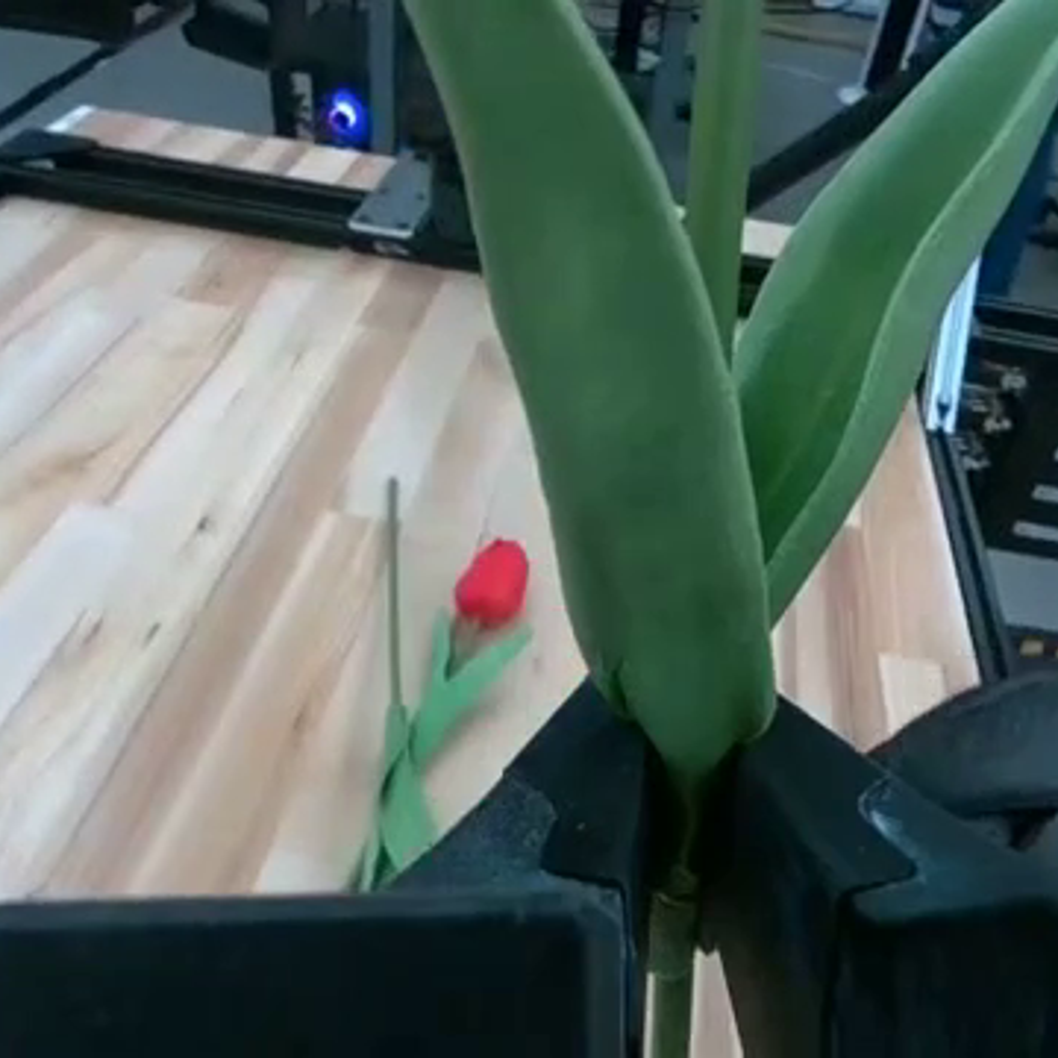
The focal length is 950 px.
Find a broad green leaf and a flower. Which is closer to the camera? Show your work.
Broad green leaf: pixel (595, 289), depth: about 8.0 cm
Flower: pixel (492, 589), depth: about 47.2 cm
Compare the depths: 8.0 < 47.2
Closer to the camera: broad green leaf
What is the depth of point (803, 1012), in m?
0.064
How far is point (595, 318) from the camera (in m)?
0.081
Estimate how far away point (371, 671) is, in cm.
45.5
